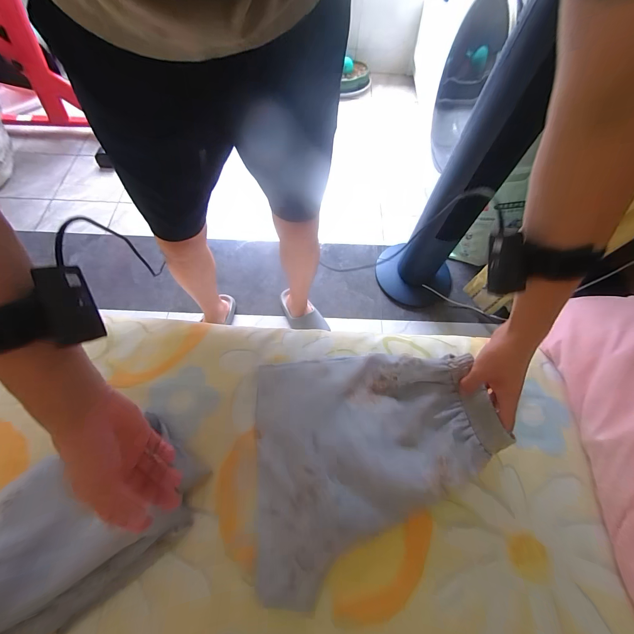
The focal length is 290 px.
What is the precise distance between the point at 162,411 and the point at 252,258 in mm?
788

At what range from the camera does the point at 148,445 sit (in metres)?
0.351

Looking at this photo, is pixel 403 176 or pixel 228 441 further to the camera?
pixel 403 176

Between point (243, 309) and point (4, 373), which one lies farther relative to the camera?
point (243, 309)

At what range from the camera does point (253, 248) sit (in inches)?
45.82

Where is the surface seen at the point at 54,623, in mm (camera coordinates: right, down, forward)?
(-321, 374, 353)

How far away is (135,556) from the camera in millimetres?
388

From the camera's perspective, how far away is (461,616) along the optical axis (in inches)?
16.30

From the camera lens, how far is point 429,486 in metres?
0.395

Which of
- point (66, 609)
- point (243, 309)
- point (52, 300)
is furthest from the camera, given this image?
point (243, 309)

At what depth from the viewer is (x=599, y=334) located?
0.510m

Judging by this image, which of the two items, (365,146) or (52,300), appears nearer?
(52,300)

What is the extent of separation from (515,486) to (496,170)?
630 millimetres

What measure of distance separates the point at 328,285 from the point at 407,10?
1667 millimetres

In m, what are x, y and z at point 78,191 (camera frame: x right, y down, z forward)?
(-1.122, -0.589, 1.358)

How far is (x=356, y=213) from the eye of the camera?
1936 millimetres

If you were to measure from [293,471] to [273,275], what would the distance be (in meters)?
0.820

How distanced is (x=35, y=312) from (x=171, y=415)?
0.289 m

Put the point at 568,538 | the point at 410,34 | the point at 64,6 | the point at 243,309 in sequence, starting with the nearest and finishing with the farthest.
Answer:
the point at 64,6 → the point at 568,538 → the point at 243,309 → the point at 410,34

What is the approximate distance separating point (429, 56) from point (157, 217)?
1.668m

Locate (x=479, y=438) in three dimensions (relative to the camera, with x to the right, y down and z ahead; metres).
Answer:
(0.235, 0.176, 0.419)

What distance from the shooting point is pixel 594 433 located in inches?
18.49

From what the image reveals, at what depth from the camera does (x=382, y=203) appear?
1.909 m
